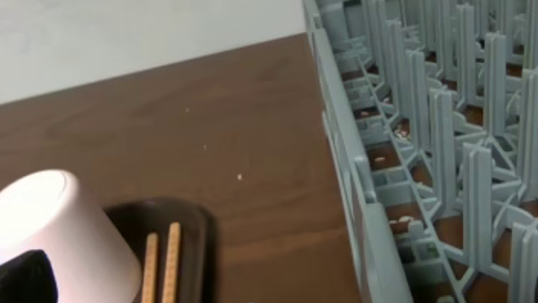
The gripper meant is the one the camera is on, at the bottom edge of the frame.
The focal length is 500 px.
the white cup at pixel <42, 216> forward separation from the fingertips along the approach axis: 15 cm
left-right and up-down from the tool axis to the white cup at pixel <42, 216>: Left by 13 cm / down by 9 cm
